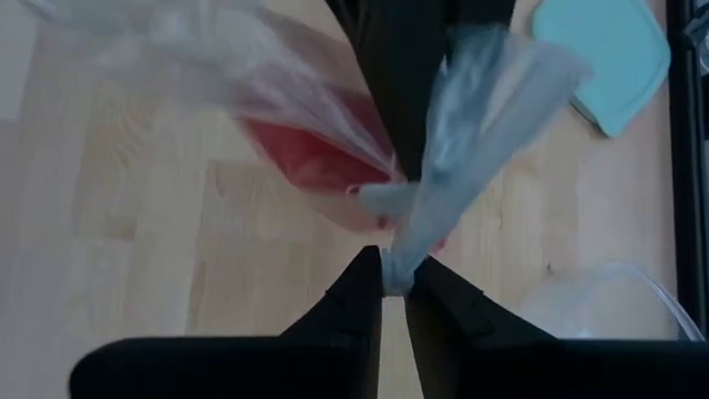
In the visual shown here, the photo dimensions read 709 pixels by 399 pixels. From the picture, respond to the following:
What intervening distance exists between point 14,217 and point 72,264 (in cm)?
4.8

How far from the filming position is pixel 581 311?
0.346m

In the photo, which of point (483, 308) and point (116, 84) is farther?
point (116, 84)

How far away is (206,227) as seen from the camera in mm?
273

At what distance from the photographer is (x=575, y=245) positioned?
35.3cm

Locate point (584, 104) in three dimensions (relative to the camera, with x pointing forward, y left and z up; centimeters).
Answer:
(36.6, -23.2, 9.8)

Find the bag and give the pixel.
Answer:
(401, 257)

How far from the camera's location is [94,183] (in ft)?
0.844

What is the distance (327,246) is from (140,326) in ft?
0.478

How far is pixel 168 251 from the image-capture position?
0.264 metres

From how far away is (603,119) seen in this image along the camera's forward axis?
37.1 cm

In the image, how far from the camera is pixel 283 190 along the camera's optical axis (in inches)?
11.41

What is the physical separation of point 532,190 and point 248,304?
277 millimetres

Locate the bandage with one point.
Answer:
(316, 155)

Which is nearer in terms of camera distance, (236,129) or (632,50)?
(236,129)

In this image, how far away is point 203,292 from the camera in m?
0.267

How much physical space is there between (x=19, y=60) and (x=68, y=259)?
14.6cm

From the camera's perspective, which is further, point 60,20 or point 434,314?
point 60,20

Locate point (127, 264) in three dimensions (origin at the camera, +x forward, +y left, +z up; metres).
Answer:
(0.257, 0.165, -0.045)
